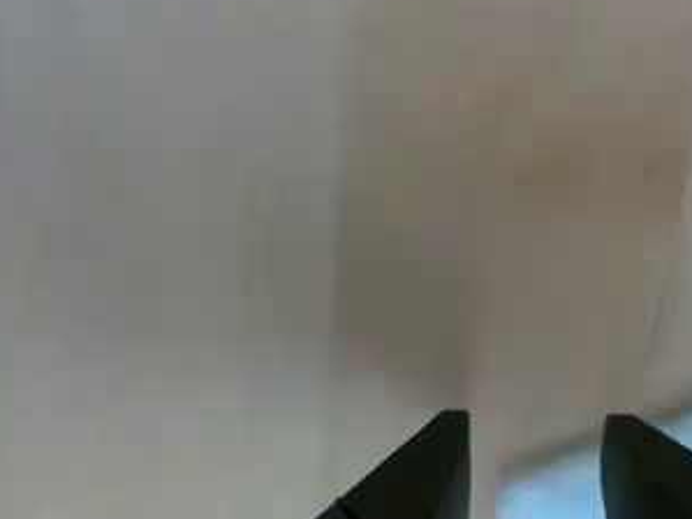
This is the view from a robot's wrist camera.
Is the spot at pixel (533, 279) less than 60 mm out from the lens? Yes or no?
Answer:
No
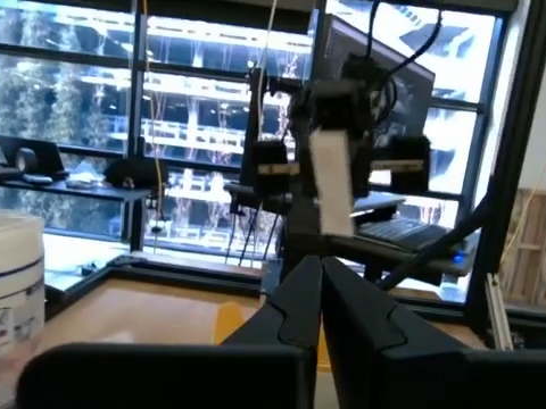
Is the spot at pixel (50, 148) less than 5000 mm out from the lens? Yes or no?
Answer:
Yes
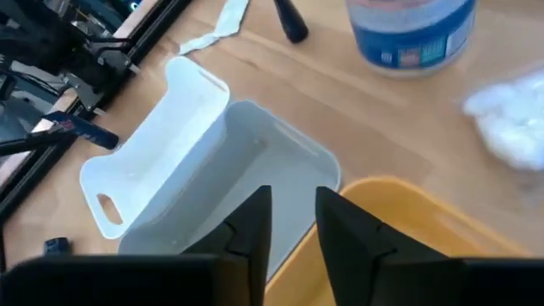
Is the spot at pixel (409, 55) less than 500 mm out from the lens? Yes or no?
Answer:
Yes
